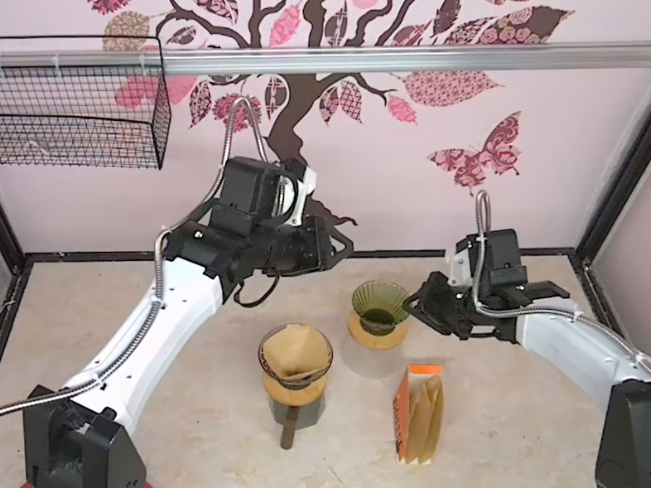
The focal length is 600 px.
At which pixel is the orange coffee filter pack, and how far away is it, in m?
(420, 401), 0.917 m
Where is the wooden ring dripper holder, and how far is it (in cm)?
(296, 398), 90.4 cm
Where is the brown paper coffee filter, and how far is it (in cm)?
(293, 348), 90.5 cm
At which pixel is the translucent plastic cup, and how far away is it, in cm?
(364, 362), 103.6 cm
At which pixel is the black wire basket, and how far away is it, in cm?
(80, 116), 81.4 cm
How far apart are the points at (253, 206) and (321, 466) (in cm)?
46.6
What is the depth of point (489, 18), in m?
0.918
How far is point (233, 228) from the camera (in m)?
0.659
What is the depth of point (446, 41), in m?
0.950
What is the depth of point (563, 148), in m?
1.121
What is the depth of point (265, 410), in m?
0.998
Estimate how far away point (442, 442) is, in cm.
93.9
